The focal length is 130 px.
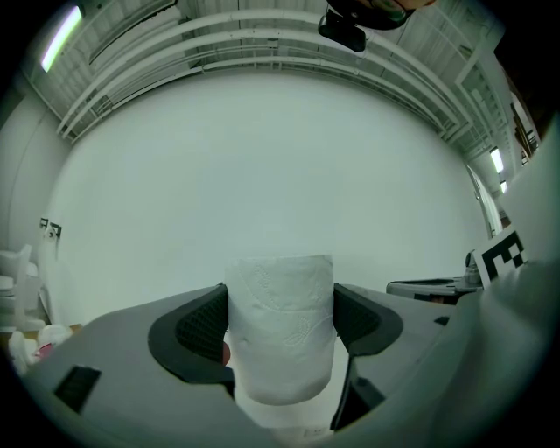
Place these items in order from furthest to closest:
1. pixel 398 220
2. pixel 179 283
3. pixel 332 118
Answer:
1. pixel 332 118
2. pixel 398 220
3. pixel 179 283

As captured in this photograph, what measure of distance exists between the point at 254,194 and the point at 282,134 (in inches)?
11.95

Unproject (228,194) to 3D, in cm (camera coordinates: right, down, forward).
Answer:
(-15.9, -8.7, 38.6)

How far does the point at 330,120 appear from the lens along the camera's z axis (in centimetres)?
54.9

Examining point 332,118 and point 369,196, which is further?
point 332,118

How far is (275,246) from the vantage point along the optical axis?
35.0 centimetres

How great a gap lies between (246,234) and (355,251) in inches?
12.75

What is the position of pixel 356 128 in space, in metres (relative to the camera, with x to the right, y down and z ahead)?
(0.403, -0.504, 0.555)

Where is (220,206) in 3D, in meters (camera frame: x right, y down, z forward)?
(-0.178, -0.050, 0.374)

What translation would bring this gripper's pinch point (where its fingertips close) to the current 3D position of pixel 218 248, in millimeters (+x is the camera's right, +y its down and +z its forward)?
(-178, 18, 228)

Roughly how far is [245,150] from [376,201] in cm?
52.0

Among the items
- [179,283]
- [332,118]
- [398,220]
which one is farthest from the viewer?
[332,118]

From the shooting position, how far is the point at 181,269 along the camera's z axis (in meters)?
0.313

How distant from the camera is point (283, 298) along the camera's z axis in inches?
3.16

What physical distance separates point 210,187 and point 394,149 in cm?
92.8

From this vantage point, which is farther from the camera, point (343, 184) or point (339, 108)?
point (339, 108)

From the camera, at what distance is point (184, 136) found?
462mm

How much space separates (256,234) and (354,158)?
0.490 meters

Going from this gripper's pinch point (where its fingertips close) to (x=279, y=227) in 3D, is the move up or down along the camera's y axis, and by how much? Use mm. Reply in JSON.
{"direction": "up", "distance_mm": 39}

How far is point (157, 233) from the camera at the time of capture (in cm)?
33.6

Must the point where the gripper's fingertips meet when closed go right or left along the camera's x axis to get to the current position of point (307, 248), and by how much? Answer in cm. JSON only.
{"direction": "right", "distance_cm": 6.6}

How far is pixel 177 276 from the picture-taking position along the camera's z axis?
1.003ft

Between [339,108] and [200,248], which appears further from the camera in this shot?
[339,108]

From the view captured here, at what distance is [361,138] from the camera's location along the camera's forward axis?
52.8 cm

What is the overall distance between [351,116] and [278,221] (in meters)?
0.774

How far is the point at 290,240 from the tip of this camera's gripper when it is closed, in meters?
0.248

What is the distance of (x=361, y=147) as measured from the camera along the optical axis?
0.506 m
